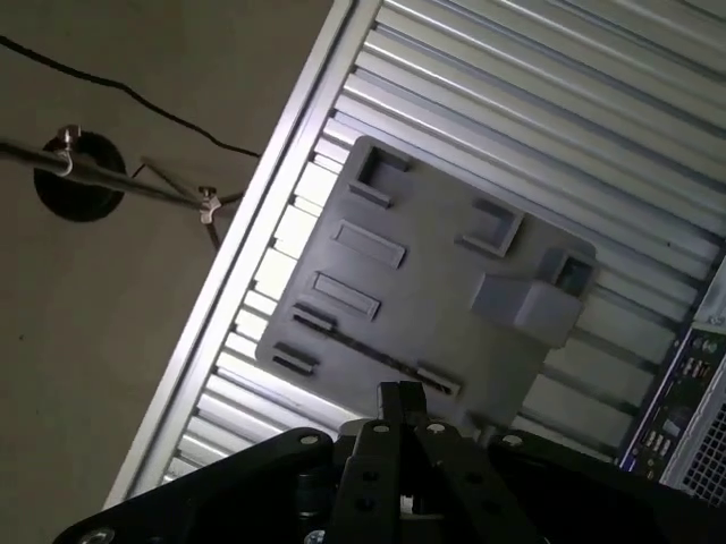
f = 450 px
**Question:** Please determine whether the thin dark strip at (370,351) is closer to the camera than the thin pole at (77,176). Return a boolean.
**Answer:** true

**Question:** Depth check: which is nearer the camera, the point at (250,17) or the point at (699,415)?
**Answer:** the point at (699,415)

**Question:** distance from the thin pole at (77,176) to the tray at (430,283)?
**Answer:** approximately 39.1 centimetres

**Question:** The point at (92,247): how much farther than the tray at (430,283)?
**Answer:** approximately 80.5 centimetres

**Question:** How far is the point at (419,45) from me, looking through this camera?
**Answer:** approximately 36.8 centimetres

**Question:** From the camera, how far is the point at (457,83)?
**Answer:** approximately 36.7 centimetres

